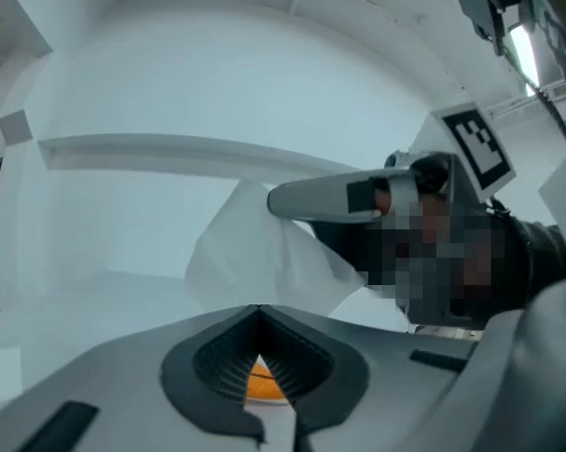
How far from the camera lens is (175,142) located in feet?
2.412

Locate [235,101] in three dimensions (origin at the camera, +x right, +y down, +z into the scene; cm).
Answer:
(-23.6, -67.5, 77.6)

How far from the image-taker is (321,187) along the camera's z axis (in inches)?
4.64

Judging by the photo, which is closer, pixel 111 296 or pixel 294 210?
pixel 294 210

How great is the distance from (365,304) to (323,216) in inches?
55.32

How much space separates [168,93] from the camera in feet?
2.111

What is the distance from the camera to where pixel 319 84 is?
98.6 centimetres

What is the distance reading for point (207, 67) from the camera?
715mm

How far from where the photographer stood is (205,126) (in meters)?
0.720

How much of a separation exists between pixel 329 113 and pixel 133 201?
1.298 metres

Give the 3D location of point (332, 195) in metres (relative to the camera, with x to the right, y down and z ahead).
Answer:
(0.033, -0.020, 0.114)

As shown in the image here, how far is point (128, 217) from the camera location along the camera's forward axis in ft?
2.319

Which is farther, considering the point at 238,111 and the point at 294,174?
the point at 294,174

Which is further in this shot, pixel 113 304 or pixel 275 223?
pixel 113 304

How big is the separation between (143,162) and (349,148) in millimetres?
1247

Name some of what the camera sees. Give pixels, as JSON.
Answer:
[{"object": "white tissue", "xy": [255, 251]}]

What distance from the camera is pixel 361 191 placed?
10.7 centimetres

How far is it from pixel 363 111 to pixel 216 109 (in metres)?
1.055
